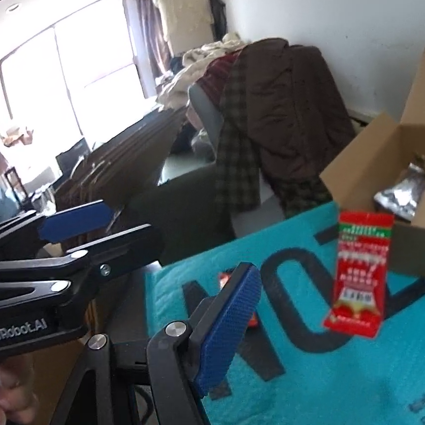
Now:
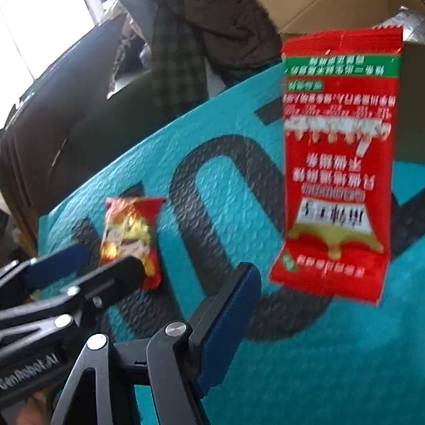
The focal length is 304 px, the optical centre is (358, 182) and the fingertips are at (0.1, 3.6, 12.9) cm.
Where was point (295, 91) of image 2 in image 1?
[344, 240]
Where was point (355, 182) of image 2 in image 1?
[368, 282]
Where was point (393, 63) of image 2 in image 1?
[389, 232]
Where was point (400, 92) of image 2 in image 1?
[391, 245]
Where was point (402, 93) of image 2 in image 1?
[394, 242]
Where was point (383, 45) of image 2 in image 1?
[385, 223]
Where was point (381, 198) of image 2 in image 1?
[381, 290]
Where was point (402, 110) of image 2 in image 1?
[392, 252]
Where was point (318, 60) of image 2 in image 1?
[356, 227]
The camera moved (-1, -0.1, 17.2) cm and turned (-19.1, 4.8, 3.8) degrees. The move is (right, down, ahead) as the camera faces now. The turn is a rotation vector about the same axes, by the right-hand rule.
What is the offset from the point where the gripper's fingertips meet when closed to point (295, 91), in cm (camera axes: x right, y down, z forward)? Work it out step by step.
Same point in image 1: (344, 240)
Lens distortion: too large to triangulate
Depth by eye ≈ 13.4 cm
Right of the camera ≈ -2.9 cm
Down from the camera ≈ -4.2 cm
Offset = (right, down, depth) - fingertips = (-2.9, -4.2, 13.4) - (0.1, 3.6, 12.9) = (-3.0, -7.8, 0.5) cm
Would closing now pinch that exact spot? no
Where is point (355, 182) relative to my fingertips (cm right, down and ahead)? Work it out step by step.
Same point in image 1: (368, 282)
Lens distortion: too large to triangulate
Depth by eye ≈ 13.9 cm
Right of the camera = (x - centre x) · depth / focal length = (355 - 358) · 13.9 / 304 = -0.1 cm
Down from the camera = (y - centre y) · depth / focal length = (182 - 182) · 13.9 / 304 = 0.0 cm
Offset = (right, down, depth) - fingertips = (-0.1, 0.0, 13.9) - (0.1, 3.6, 12.9) = (-0.2, -3.6, 1.0) cm
Would closing now pinch that exact spot? no
